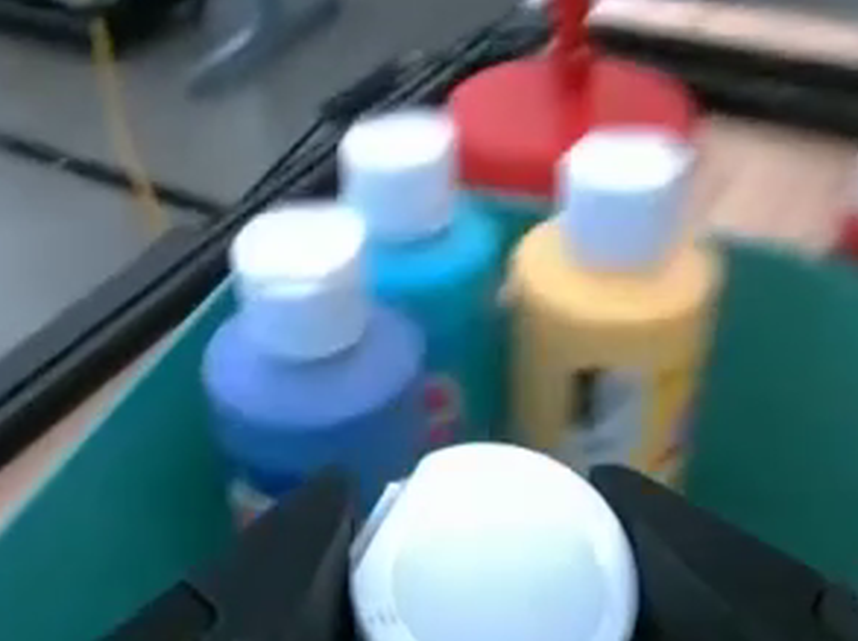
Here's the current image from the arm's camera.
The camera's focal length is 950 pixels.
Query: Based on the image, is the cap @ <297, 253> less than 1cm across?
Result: No.
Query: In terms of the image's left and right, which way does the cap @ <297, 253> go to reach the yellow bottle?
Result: Right.
